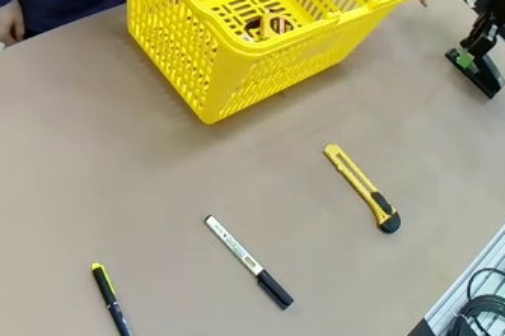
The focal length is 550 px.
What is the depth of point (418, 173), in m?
0.792
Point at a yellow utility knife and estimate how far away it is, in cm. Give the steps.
Location: (389, 221)
Edges: (332, 144), (395, 230)
Apparent span = √((395 − 332)² + (230 − 144)²) = 107 px
Actual span ≈ 14.5 cm
Depth = focal length × actual span ÷ apparent span = 550 × 14.5 ÷ 107 = 74.5 cm
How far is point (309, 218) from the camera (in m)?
0.680
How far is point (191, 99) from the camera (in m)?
0.656
